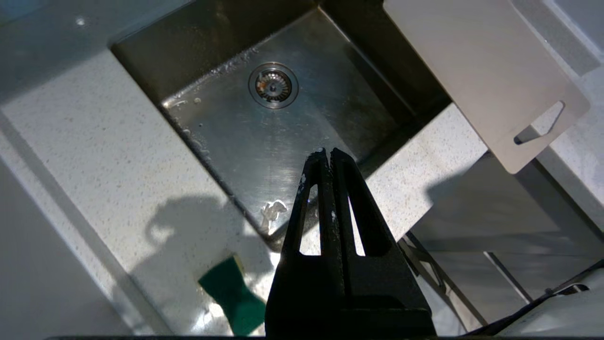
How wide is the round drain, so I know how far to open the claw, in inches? 4.5 inches
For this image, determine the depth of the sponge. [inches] 14.2 inches
